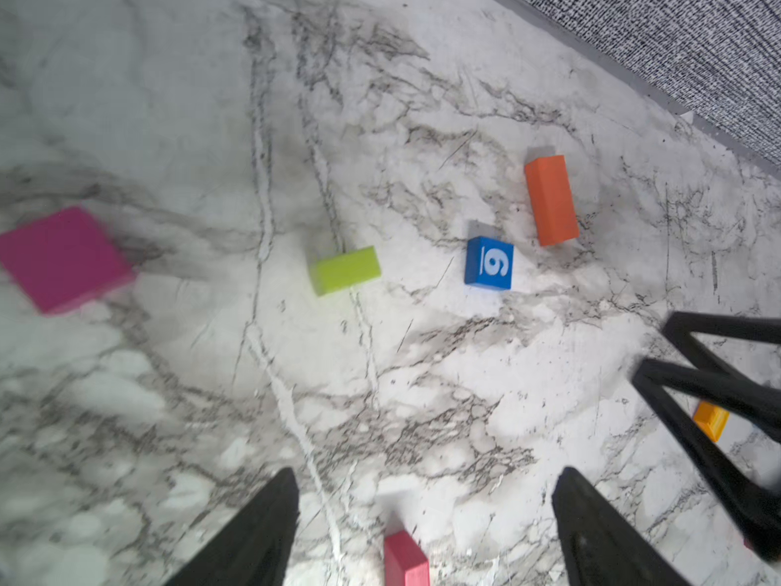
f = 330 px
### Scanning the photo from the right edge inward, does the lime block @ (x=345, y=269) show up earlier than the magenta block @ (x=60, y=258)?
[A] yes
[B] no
A

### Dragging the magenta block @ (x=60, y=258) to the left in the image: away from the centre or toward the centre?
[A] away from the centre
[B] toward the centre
A

